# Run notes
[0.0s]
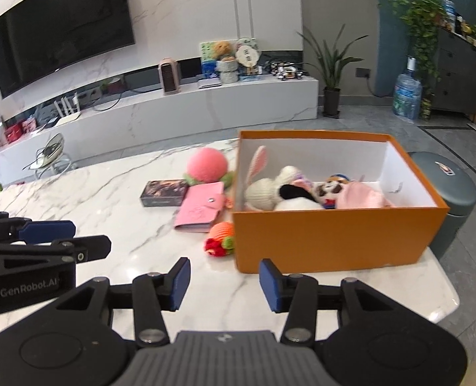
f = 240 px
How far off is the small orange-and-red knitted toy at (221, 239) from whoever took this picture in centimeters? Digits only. 35.0
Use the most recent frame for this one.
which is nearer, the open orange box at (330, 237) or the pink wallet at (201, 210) open orange box
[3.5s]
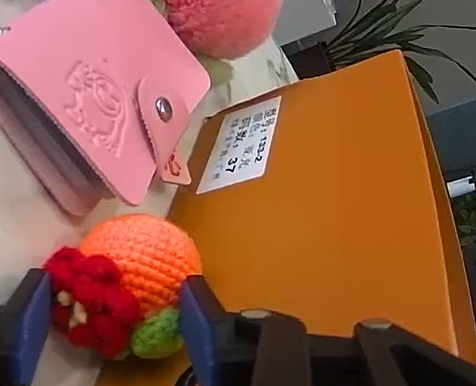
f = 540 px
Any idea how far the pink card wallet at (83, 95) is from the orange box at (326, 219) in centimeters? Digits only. 9.5
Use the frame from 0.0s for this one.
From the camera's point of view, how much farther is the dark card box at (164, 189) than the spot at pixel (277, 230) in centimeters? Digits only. 19.1
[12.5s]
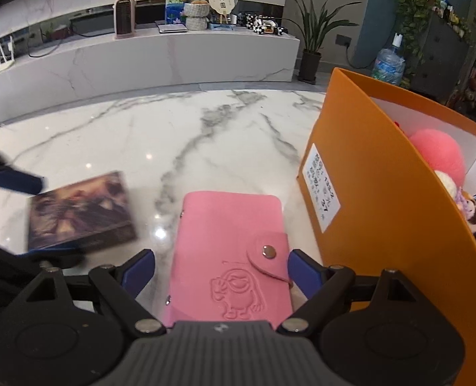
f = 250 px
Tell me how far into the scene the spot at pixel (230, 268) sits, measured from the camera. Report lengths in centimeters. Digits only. 14.6
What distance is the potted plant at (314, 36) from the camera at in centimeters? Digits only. 136.1
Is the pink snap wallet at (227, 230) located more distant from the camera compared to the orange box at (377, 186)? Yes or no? yes
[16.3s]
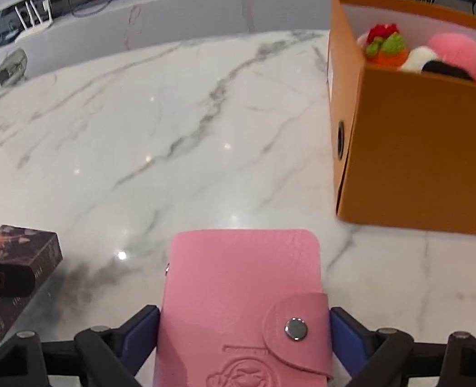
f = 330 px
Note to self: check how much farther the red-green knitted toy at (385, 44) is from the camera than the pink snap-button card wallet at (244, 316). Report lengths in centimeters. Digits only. 16.2
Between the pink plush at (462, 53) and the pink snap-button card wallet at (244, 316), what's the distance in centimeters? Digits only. 32.1
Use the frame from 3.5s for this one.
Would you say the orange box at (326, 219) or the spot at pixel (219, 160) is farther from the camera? spot at pixel (219, 160)
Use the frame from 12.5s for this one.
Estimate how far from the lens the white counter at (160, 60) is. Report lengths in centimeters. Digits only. 113.8
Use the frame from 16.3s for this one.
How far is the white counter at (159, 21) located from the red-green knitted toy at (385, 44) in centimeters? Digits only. 134.5
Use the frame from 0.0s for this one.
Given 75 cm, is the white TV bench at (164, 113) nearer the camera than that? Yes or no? no
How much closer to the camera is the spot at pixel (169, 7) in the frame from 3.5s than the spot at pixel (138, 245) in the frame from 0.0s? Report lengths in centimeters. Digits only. 14.9
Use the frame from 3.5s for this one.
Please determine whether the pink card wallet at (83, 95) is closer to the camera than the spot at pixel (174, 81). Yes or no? yes
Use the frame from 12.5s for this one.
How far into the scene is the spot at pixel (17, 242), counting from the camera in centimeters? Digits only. 14.8
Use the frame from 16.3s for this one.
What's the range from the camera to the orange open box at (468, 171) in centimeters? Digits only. 17.4
